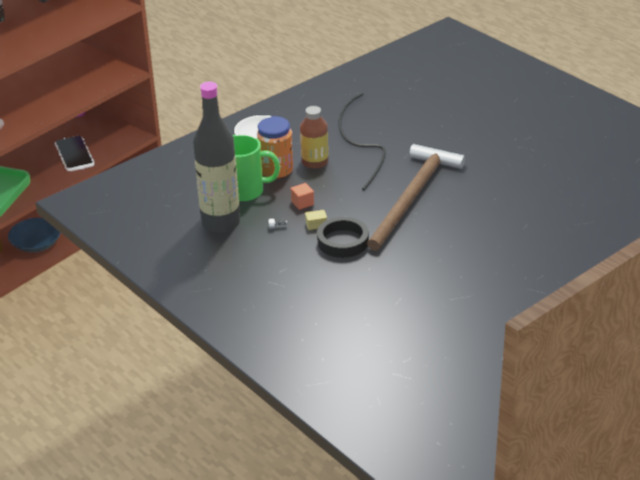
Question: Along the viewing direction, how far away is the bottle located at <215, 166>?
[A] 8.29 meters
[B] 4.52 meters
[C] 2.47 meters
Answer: C

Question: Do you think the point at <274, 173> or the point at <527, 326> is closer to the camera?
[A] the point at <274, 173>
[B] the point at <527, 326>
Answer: B

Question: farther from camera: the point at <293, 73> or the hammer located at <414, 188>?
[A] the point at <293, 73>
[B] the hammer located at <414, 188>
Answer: A

